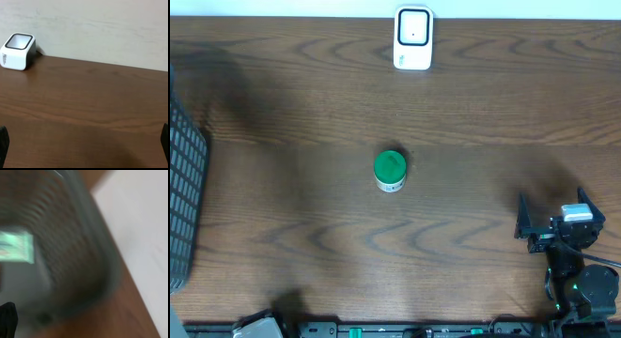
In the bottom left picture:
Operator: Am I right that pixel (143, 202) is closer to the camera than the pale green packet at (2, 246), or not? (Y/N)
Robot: N
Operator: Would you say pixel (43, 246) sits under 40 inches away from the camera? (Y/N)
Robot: Y
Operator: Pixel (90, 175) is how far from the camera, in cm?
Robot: About 66.9 centimetres from the camera.
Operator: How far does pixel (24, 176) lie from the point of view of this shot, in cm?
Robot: Its depth is about 34.7 centimetres.
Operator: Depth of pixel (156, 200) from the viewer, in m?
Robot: Pixel (156, 200) sits about 0.541 metres away.
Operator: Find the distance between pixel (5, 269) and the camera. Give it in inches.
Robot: I'd estimate 18.2 inches.
